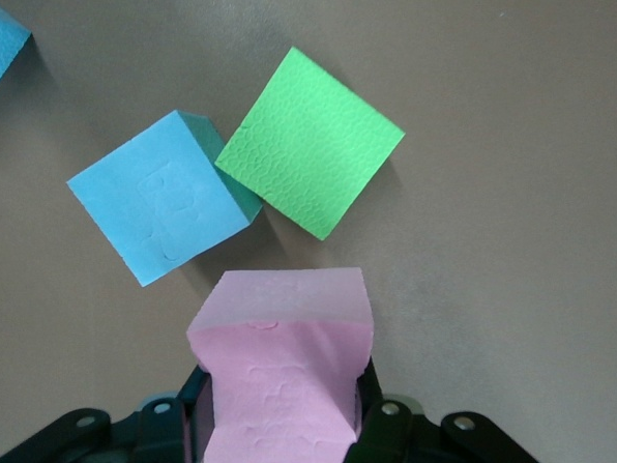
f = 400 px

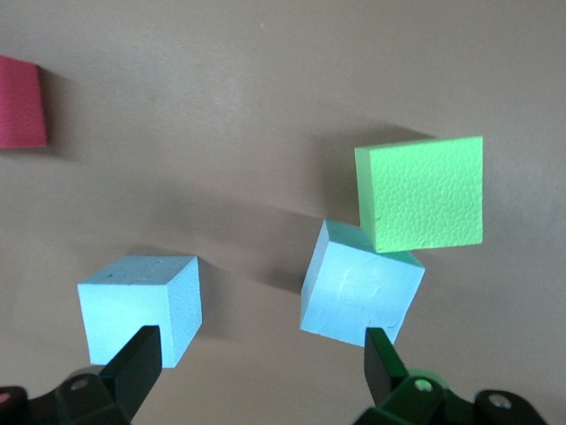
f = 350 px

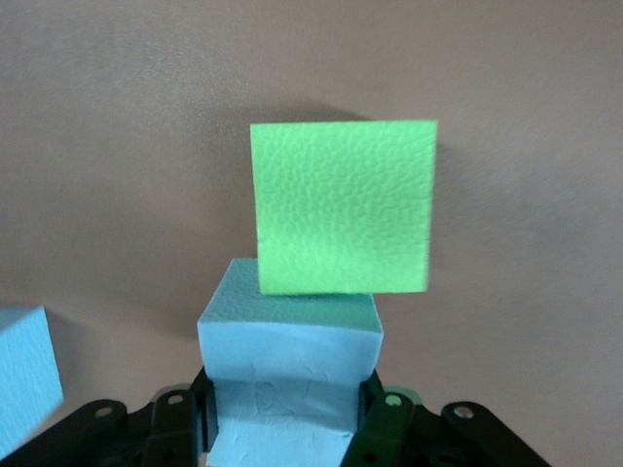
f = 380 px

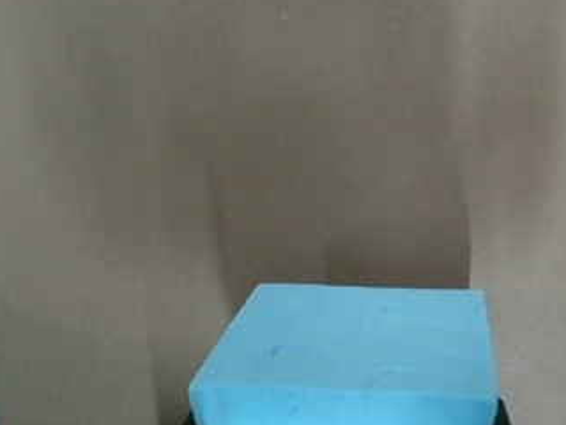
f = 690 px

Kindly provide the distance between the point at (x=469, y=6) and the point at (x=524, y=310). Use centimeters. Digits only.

8.8

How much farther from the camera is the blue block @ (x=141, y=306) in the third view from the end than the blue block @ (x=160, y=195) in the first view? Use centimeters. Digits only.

4.1

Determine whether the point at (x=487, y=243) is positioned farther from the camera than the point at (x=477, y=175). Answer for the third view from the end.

yes

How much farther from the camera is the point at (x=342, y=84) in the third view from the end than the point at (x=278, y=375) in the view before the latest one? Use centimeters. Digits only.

11.2

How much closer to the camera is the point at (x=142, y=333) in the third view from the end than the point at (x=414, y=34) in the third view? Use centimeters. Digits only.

2.9

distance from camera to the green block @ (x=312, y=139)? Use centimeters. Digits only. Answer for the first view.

17.3

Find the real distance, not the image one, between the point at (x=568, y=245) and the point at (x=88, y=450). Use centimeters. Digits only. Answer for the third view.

22.2

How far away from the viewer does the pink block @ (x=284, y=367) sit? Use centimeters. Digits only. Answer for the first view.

13.3

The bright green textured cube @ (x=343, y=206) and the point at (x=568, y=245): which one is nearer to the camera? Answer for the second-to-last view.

bright green textured cube @ (x=343, y=206)

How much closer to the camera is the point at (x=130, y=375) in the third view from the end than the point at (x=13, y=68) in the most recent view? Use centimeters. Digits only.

8.0

